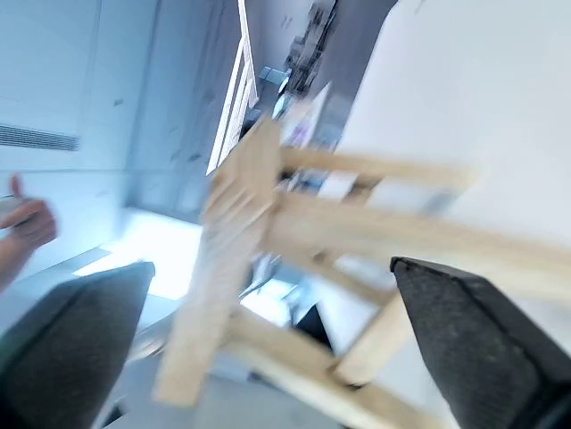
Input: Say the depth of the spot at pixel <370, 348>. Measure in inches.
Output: 6.4 inches
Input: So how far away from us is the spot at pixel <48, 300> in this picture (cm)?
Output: 6.0 centimeters
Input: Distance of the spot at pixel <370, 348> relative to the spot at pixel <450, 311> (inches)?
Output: 4.2 inches
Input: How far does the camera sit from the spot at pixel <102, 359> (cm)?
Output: 7.0 centimeters
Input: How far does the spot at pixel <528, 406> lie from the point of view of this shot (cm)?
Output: 4.7 centimeters
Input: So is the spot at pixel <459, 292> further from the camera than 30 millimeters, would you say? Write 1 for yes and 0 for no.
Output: 1
